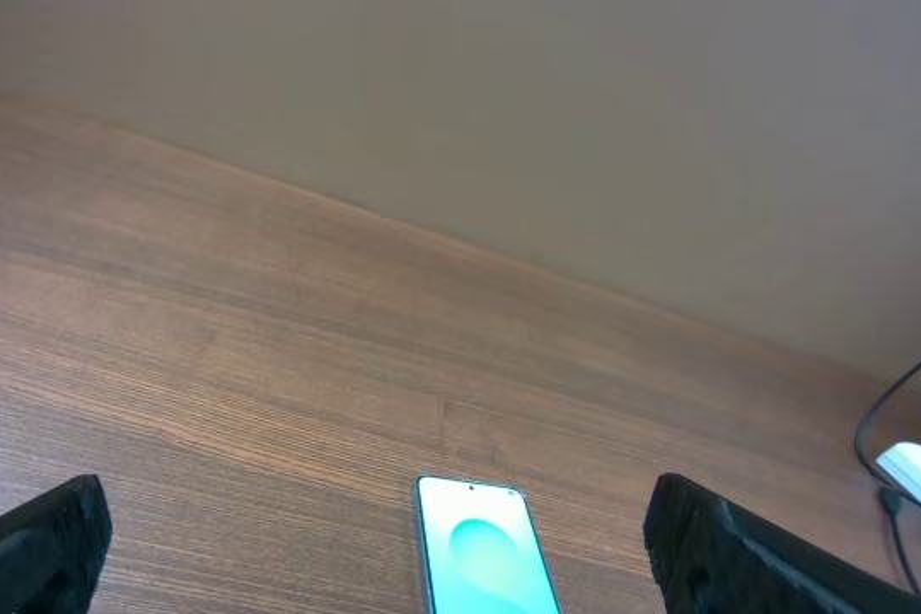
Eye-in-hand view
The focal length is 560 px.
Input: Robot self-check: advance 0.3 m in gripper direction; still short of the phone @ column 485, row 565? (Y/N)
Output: N
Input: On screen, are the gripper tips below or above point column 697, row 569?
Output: above
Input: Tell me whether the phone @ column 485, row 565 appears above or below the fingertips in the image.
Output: below
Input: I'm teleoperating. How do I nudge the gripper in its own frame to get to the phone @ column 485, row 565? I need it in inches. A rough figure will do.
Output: right by 2 in, then down by 7 in, then forward by 5 in
